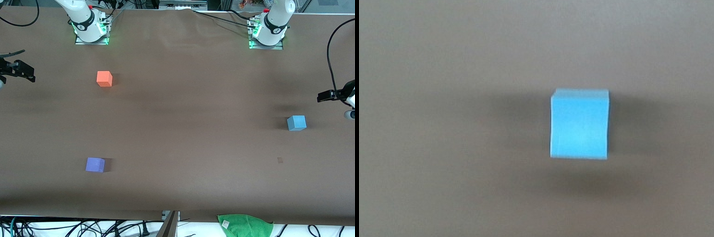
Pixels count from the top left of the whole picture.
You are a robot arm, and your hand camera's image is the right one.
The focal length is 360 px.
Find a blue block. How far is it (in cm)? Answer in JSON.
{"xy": [579, 124], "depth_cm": 35.0}
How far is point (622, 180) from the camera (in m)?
0.434
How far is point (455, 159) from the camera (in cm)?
43.2
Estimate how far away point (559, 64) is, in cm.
39.6
